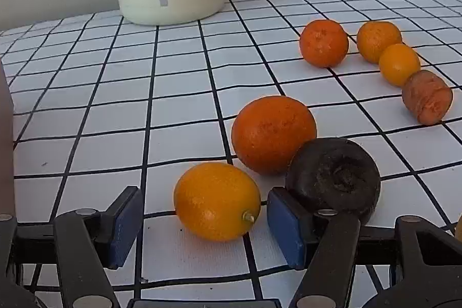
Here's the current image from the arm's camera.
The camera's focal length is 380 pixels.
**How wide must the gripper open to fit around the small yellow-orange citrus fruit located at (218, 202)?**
approximately 3.4 centimetres

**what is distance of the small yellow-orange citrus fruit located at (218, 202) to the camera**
approximately 13.4 centimetres

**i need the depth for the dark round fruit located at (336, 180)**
approximately 14.7 centimetres

